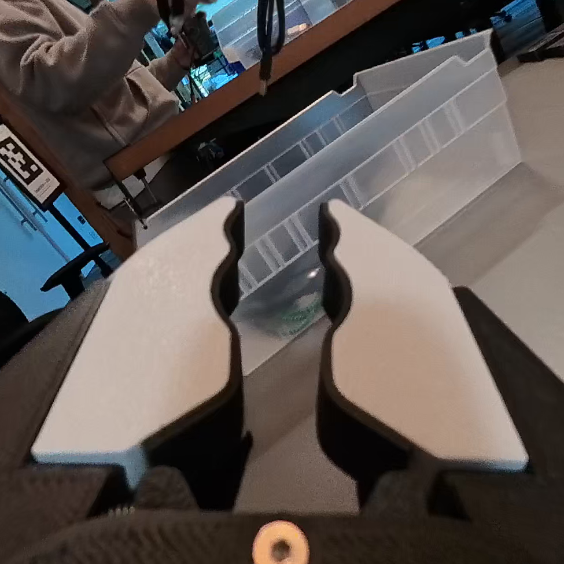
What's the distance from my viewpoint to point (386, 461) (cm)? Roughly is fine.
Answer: 7 centimeters
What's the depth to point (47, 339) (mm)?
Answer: 83 millimeters
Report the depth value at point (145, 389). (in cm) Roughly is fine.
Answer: 8 centimeters
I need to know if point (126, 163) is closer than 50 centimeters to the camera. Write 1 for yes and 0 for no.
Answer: 0
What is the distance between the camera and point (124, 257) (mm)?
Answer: 1800 millimeters
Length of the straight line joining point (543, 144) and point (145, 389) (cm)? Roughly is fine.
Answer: 38 centimeters
